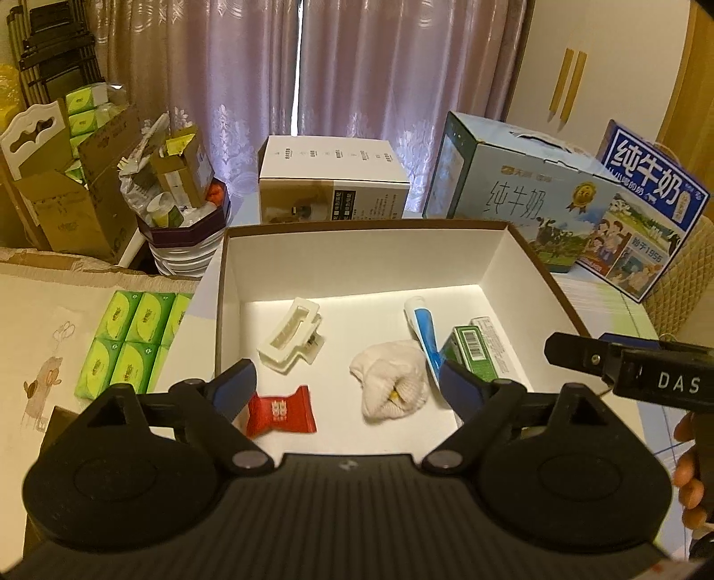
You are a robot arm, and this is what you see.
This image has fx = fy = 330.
Query: Give me the range from the camera to the white hair clip at (292, 335).
A: 198 millimeters
B: 1154 millimeters
C: 356 millimeters
D: 641 millimeters
Result: C
Query: How far away does the blue tube at (424, 330) sit from the point where this was shot?
A: 53 millimeters
B: 191 millimeters
C: 101 millimeters
D: 362 millimeters
Result: D
Query: Estimate how far from the lens the surface at (357, 122) is.
A: 761 millimeters
B: 1228 millimeters
C: 1981 millimeters
Result: B
Query: From the camera, how far is the full bin at (188, 223)?
A: 525 millimeters
B: 843 millimeters
C: 326 millimeters
D: 203 millimeters
Result: B
Query: How far away from the viewer does the open white box at (513, 268) sit?
A: 384 millimeters
B: 794 millimeters
Result: A
Query: distance from camera to the surface at (469, 85)?
A: 223 millimeters
B: 103 millimeters
C: 485 millimeters
D: 1053 millimeters
Result: D
Query: Would you say the surface at (305, 124) or the red candy packet at (281, 411) is farther from the camera?
A: the surface at (305, 124)
B: the red candy packet at (281, 411)
Result: A
Query: How far does the camera sit from the green carton at (475, 353)?
A: 694 millimeters
B: 316 millimeters
Result: B
